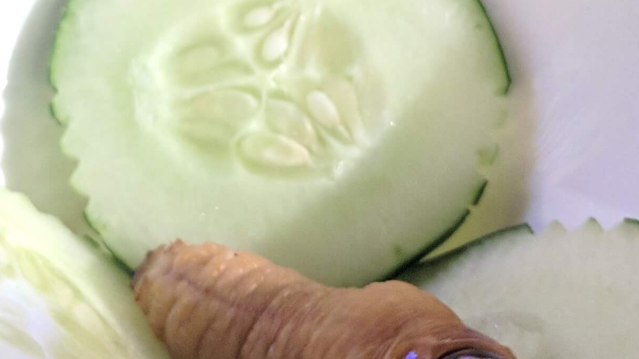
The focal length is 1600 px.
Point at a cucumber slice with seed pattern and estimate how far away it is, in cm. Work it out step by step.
Pixel: (275, 87)
Edges: (56, 55), (498, 120)
Size in pixels = sqrt((498 - 56)**2 + (120 - 55)**2) = 447 px
True size ~ 4.8 cm
Distance = focal length * true size / size in pixels = 1600 * 4.8 / 447 = 17.2 cm
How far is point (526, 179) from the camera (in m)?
0.17
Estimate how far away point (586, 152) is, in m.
0.17
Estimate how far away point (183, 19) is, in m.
0.18
